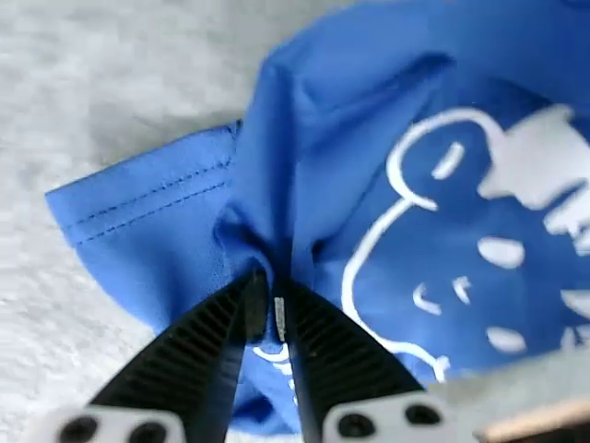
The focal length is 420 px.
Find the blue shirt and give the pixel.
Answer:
[387, 138]

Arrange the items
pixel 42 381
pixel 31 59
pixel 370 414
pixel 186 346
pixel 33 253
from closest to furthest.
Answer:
1. pixel 370 414
2. pixel 186 346
3. pixel 31 59
4. pixel 33 253
5. pixel 42 381

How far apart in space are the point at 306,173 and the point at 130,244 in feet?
0.21

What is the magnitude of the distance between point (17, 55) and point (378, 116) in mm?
116

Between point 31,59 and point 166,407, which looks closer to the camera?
point 166,407

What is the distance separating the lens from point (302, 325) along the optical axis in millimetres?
108

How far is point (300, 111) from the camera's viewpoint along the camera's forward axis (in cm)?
13.4

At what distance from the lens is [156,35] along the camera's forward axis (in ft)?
0.43

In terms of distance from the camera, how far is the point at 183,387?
0.09 meters

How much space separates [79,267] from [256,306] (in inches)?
3.54

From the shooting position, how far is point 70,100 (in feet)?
0.46

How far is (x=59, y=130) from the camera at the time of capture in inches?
5.68

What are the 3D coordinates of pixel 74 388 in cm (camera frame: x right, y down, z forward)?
(-10.9, 8.9, 21.9)

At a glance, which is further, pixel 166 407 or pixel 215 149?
pixel 215 149

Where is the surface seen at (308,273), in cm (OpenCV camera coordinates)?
(0.9, 2.0, 14.9)

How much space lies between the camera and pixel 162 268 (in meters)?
0.15

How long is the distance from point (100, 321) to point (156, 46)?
125 mm

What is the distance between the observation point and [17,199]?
0.513 feet
